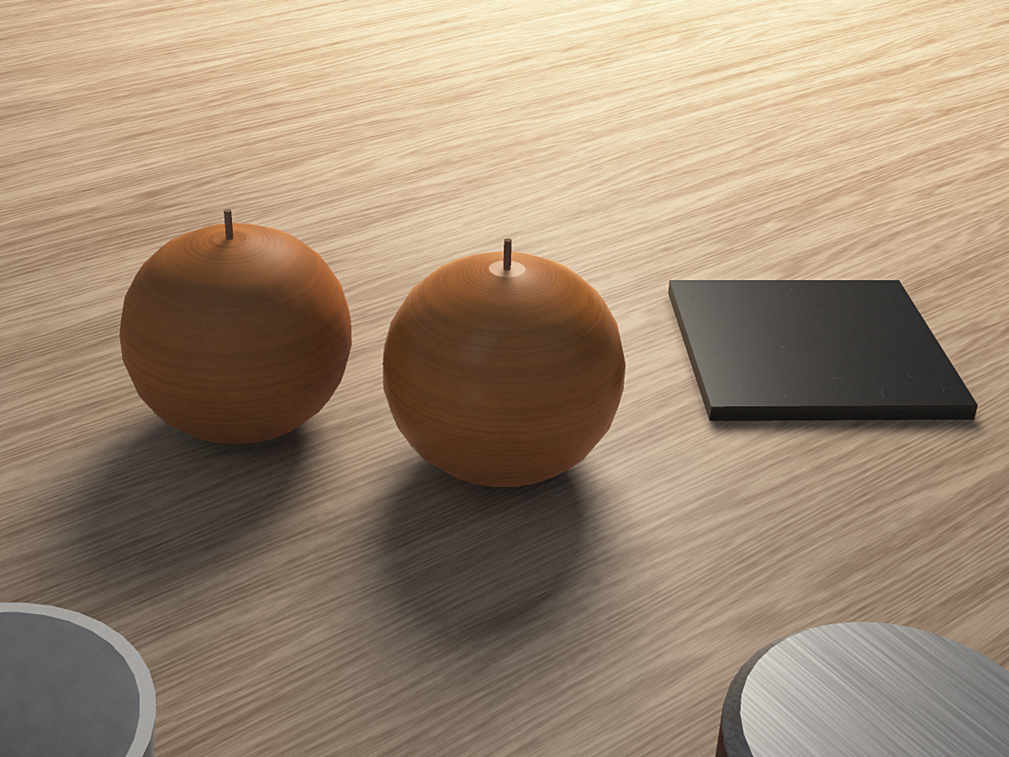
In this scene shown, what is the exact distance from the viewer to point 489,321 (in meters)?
0.436

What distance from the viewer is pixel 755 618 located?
0.425 metres

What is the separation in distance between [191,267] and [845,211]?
0.348 metres

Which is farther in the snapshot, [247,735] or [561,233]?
[561,233]

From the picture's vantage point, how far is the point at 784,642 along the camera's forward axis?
14.36 inches

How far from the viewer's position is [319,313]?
46.7 cm

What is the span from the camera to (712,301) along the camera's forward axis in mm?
583

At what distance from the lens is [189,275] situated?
45.8cm

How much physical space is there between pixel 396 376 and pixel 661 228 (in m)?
0.242

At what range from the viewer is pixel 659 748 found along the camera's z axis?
37.9cm

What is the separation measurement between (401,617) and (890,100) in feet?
1.709

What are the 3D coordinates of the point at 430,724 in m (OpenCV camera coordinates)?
(-0.020, 0.094, 0.384)

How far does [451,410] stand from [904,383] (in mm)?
192

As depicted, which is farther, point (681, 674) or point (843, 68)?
point (843, 68)

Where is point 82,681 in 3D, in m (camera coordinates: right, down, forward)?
(-0.088, 0.064, 0.295)

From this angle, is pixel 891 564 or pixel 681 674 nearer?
pixel 681 674

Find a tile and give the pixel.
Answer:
(815, 352)

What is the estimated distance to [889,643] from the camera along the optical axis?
36.6cm
